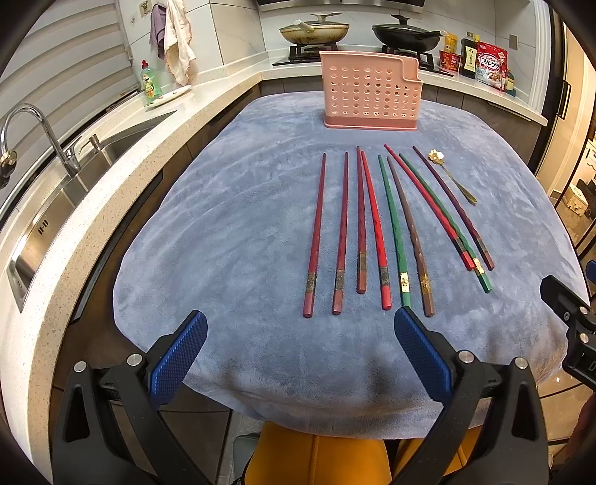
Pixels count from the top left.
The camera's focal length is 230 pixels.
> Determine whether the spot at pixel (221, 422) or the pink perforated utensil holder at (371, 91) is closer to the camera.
I'd say the pink perforated utensil holder at (371, 91).
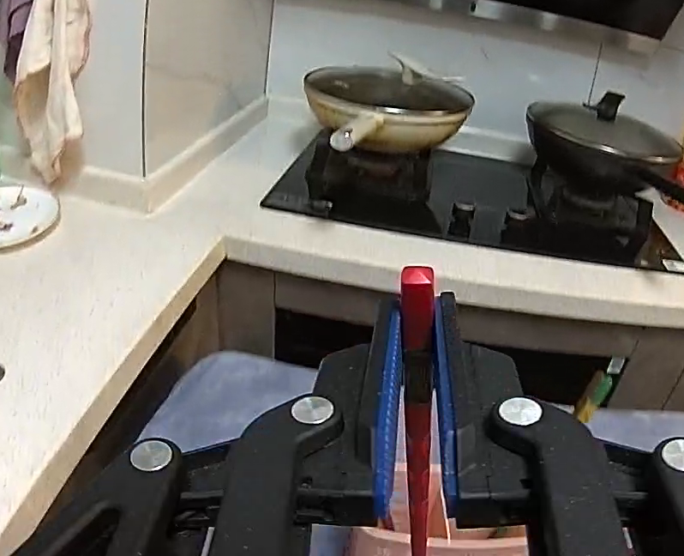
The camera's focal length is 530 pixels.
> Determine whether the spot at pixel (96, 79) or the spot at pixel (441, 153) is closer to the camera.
I'd say the spot at pixel (96, 79).
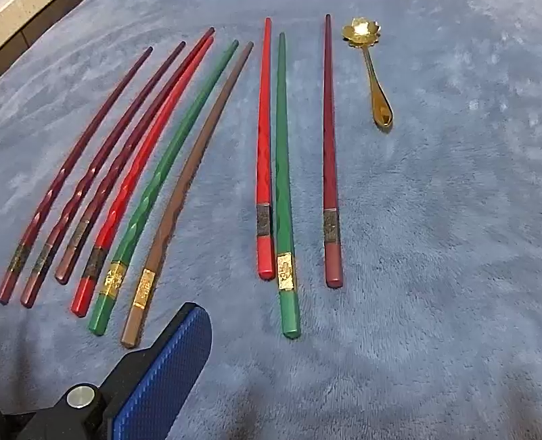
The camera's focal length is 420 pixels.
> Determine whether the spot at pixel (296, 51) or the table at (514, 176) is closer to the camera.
I'd say the table at (514, 176).
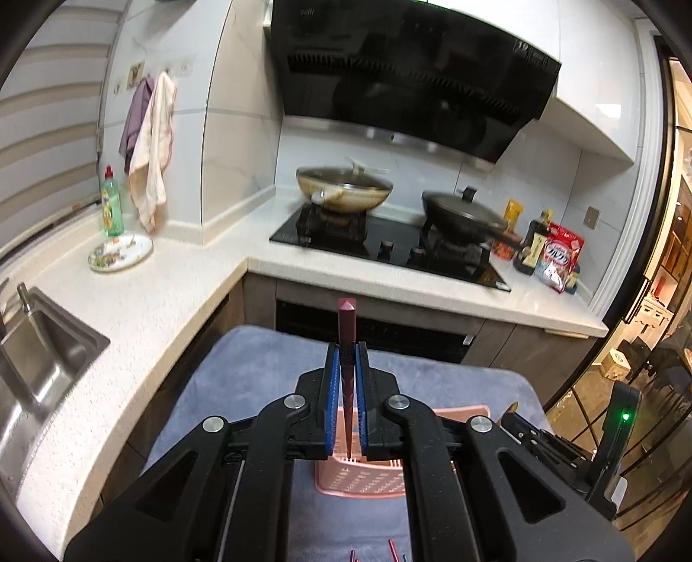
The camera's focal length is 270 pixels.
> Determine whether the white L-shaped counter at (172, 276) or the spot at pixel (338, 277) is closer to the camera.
I'd say the white L-shaped counter at (172, 276).
